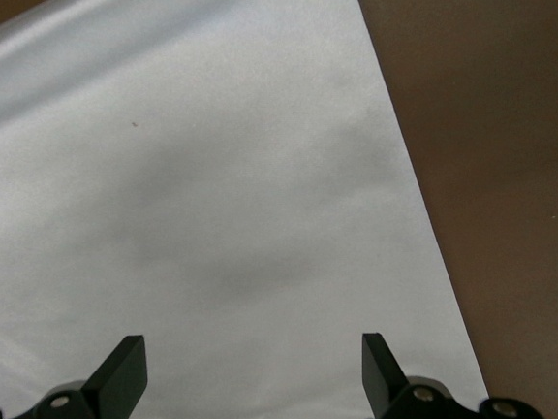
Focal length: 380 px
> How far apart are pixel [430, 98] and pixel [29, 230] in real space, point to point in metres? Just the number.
0.275
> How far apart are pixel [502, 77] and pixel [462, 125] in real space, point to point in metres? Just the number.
0.034
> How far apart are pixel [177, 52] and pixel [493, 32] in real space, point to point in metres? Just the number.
0.179
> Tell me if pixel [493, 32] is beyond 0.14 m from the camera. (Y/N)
Y
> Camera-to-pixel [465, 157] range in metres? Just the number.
0.233
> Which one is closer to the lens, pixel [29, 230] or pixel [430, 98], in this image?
pixel [430, 98]
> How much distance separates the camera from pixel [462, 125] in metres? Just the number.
0.226
